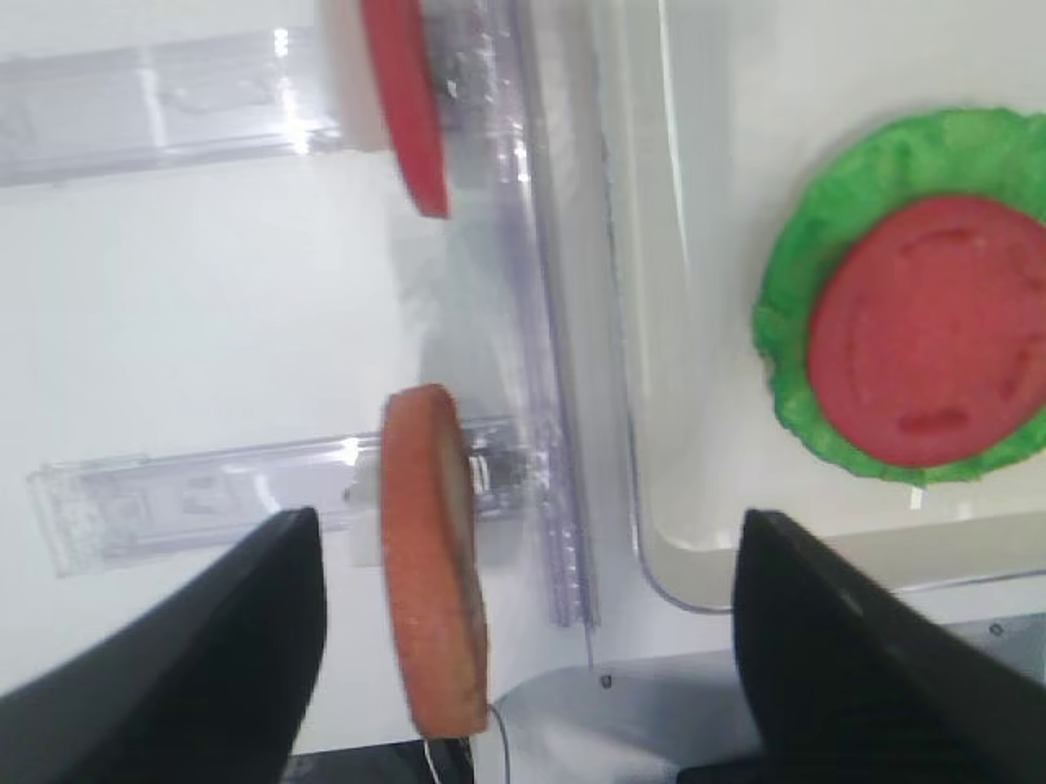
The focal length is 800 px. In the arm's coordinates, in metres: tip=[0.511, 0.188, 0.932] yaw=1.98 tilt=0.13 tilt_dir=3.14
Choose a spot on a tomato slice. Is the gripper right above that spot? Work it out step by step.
Tomato slice: pixel (927, 327)
Going straight down, the gripper lands at: (500, 323)
Offset right in the image ≈ 0.129 m
Offset up in the image ≈ 0.004 m
Image right, in the arm's axes = (cos(yaw), sin(yaw)) = (cos(1.98), sin(1.98)) = (-0.398, 0.917)
Image up, in the arm's axes = (-sin(yaw), cos(yaw)) = (-0.917, -0.398)
Move = offset right × image right + offset up × image up = 0.129 × (-0.398, 0.917) + 0.004 × (-0.917, -0.398) = (-0.055, 0.117) m
Goal = tip + move = (0.511, 0.188) + (-0.055, 0.117) = (0.456, 0.305) m
Length of the move = √((-0.055)² + 0.117²) = 0.129 m
Lined up (within 0.02 m)? 0.129 ≥ 0.02, so no
